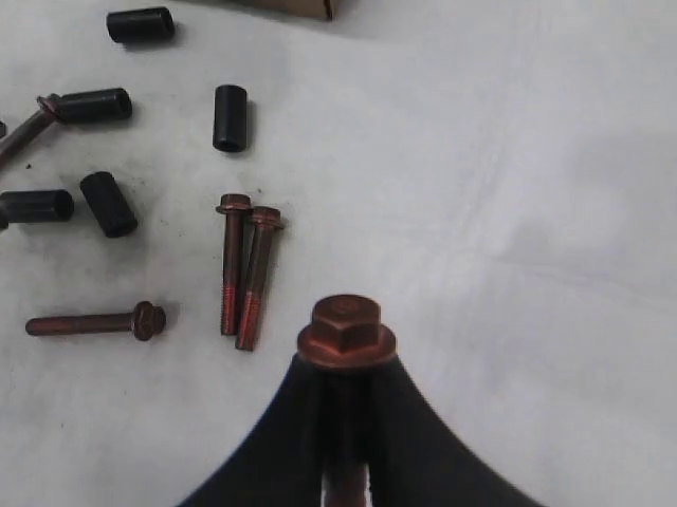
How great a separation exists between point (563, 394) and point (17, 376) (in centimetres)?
27.7

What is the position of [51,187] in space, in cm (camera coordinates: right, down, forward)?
(-16.5, -2.5, 29.6)

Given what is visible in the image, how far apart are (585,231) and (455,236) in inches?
2.51

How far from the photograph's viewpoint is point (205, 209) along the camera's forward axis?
0.932 feet

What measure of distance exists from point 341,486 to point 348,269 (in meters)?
0.17

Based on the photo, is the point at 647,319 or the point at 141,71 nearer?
the point at 647,319

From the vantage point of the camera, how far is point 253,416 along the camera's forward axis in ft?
0.85

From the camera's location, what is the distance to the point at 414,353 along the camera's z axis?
25.8 centimetres

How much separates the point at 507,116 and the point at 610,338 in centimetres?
12.3

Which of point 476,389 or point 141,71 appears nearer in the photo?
point 476,389

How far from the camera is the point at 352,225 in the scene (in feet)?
0.90

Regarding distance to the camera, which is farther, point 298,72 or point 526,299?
point 298,72

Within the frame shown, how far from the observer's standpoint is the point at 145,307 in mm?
260

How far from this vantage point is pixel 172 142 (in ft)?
0.97

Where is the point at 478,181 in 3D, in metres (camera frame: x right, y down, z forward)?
(0.071, -0.026, 0.273)

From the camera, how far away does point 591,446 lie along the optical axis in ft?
0.79

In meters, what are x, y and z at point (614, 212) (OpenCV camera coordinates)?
(0.135, -0.009, 0.262)

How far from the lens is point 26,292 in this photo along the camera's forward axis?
0.28 metres

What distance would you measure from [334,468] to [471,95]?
0.746 feet

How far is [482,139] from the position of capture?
0.28 m

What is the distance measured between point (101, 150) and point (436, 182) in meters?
0.19
